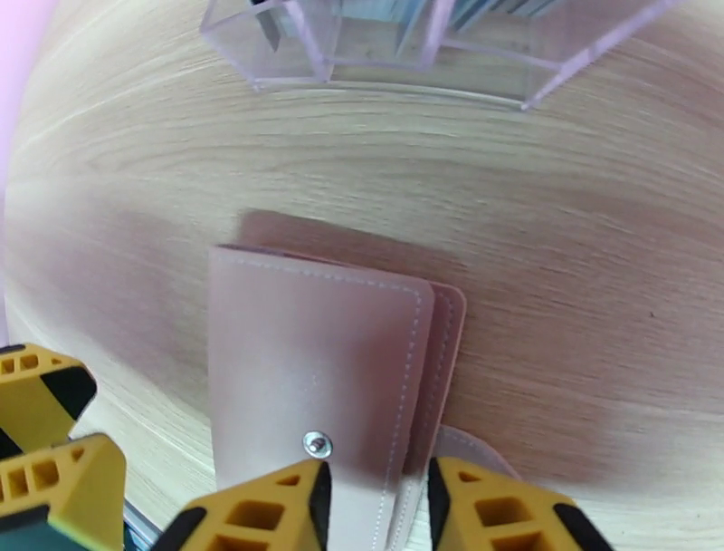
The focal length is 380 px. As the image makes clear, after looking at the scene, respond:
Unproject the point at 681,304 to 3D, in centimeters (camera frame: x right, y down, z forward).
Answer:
(8.5, 0.5, 7.7)

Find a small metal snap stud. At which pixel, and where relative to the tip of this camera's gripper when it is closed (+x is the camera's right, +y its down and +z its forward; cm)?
[317, 444], offset (-2.0, 0.0, 1.8)

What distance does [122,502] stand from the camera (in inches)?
3.35

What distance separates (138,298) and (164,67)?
4.43 inches

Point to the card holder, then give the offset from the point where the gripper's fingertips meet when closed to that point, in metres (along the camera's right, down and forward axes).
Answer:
[317, 362], offset (-0.018, -0.027, 0.014)

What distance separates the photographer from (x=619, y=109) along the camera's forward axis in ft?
0.256

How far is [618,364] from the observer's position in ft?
0.283

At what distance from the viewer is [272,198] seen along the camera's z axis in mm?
120

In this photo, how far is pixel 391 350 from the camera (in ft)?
0.318

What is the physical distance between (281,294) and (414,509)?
0.081 metres

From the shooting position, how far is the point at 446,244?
3.99 inches

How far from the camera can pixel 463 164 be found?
97mm

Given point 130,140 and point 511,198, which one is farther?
point 130,140

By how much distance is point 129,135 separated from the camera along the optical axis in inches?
5.88

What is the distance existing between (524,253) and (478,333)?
2.5cm

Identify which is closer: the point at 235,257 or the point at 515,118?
the point at 515,118

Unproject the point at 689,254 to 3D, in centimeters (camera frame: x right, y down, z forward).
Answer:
(8.6, -0.8, 7.5)

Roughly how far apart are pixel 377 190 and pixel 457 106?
33mm

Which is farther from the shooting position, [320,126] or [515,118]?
[320,126]
